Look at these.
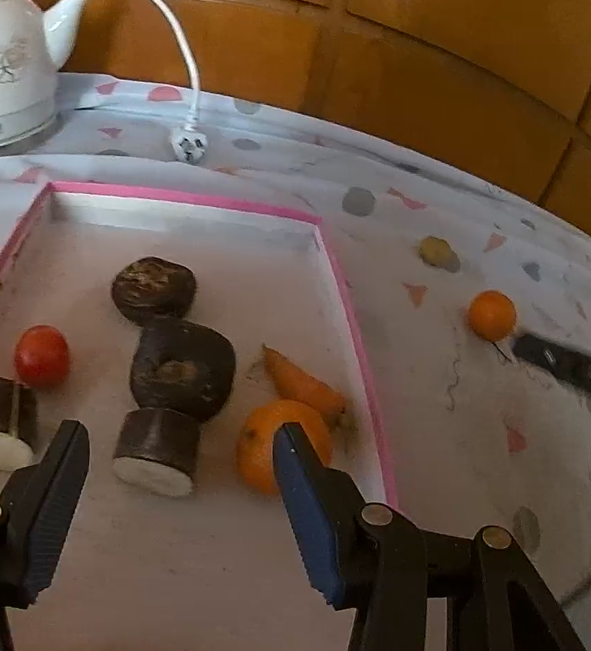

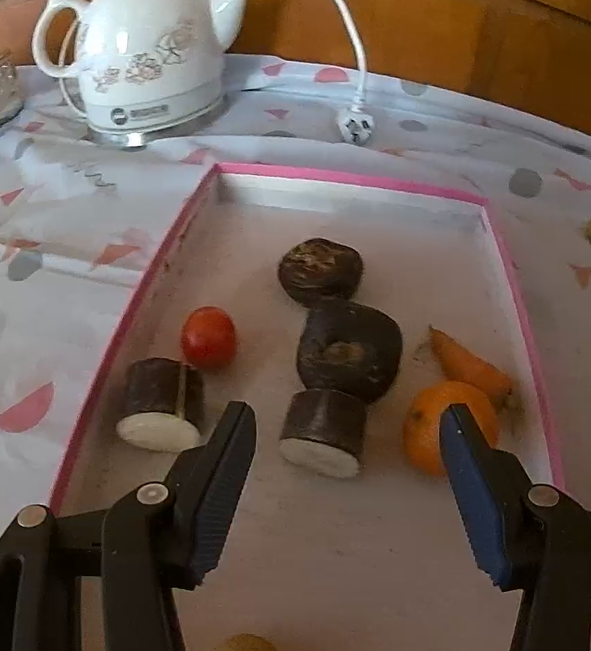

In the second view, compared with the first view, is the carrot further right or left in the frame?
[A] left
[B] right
B
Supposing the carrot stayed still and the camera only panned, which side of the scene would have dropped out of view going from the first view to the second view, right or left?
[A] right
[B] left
A
